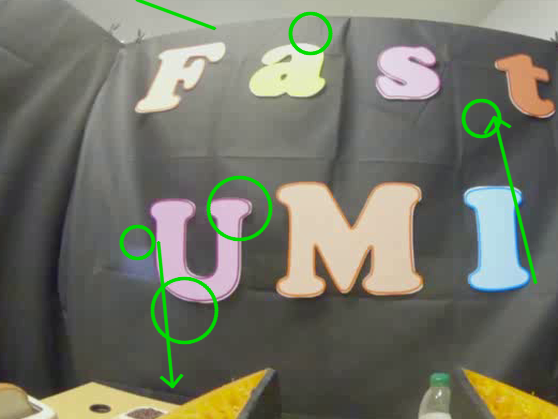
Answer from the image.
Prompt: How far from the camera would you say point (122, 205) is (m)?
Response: 0.992 m

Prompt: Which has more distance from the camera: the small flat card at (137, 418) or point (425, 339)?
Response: Point (425, 339)

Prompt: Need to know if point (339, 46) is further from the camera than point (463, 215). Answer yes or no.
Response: Yes

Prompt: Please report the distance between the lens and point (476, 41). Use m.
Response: 0.945 m

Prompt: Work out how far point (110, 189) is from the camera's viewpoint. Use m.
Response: 1.016 m

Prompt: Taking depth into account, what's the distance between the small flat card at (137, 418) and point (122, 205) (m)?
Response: 0.665 m

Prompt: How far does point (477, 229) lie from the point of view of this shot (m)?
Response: 0.793 m

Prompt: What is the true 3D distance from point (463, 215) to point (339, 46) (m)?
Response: 0.725 m

